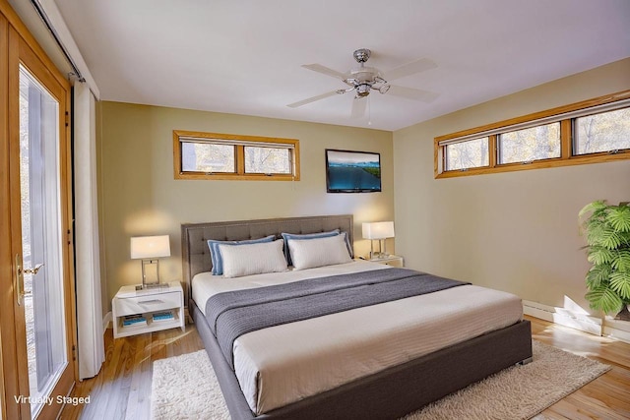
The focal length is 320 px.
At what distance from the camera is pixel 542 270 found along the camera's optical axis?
349 cm

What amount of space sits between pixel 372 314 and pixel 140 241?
2.50 meters

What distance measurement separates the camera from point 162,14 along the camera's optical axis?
200 cm

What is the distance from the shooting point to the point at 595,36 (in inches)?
95.1

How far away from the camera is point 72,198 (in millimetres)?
2523

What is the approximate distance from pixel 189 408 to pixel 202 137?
2.93 metres

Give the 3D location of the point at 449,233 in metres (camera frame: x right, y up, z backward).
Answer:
(1.89, -0.33, -4.54)

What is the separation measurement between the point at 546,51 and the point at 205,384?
376 centimetres

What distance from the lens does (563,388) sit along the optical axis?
2.26 meters

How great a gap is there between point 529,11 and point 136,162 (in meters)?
3.83

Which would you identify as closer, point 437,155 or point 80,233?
point 80,233

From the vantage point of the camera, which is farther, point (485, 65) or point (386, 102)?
point (386, 102)

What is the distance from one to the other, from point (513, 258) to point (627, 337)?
116cm

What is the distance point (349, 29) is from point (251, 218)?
2678 millimetres

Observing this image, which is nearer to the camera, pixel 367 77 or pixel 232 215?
pixel 367 77

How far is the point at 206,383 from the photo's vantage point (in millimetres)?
2443

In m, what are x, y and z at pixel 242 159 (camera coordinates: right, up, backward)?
(-0.95, 0.66, -4.24)

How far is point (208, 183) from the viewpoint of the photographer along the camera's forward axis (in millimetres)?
4008

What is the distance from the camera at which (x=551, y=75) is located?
10.4 ft

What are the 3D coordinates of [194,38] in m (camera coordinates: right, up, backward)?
(-0.85, 1.21, -2.29)

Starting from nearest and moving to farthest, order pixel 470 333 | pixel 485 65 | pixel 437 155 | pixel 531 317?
pixel 470 333 → pixel 485 65 → pixel 531 317 → pixel 437 155

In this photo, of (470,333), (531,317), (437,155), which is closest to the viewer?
(470,333)

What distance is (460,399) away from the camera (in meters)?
2.15
